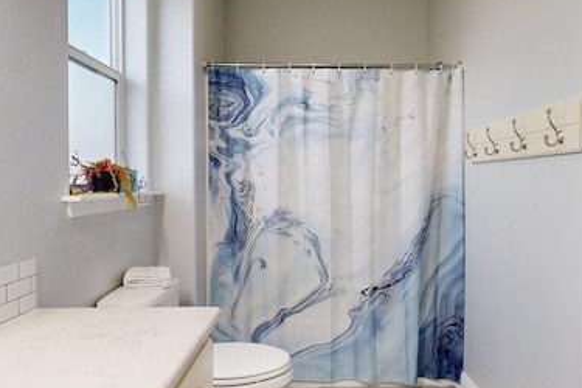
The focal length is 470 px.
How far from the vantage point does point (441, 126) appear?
251 centimetres

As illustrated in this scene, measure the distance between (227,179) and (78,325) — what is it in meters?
1.44

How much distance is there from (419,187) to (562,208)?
1.02m

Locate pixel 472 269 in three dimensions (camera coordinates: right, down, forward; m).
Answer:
(0.93, 0.38, 2.36)

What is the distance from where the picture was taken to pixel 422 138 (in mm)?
2493

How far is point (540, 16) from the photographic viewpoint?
1.61 m

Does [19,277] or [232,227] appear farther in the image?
[232,227]

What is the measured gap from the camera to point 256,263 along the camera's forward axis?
256cm

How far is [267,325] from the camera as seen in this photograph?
8.51 ft

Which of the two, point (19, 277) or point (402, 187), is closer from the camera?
point (19, 277)

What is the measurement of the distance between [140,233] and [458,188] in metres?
1.62

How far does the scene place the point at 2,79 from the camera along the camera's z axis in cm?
122

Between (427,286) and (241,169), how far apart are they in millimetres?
1194

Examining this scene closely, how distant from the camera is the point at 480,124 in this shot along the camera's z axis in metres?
2.22

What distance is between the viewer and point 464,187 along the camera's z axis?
246 cm

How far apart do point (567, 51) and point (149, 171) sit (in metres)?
1.81

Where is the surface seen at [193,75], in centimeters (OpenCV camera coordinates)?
(-47, -58, 233)

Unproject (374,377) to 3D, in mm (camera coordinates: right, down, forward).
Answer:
(462, 1001, 2559)

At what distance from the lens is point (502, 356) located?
1.99 meters

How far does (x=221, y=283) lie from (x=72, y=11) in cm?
146
